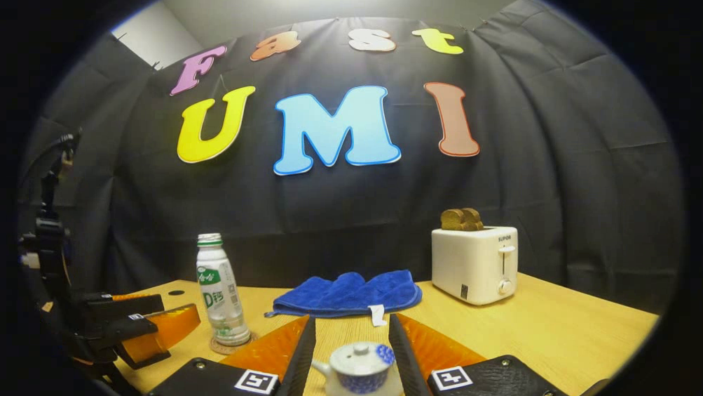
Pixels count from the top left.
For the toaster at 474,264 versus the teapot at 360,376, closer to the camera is the teapot.
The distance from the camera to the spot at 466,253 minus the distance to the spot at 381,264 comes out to -8.8 inches.
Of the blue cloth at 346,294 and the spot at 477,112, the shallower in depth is the blue cloth at 346,294.
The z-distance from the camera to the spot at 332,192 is 25.1 inches.
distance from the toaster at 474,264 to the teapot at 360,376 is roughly 12.8 inches
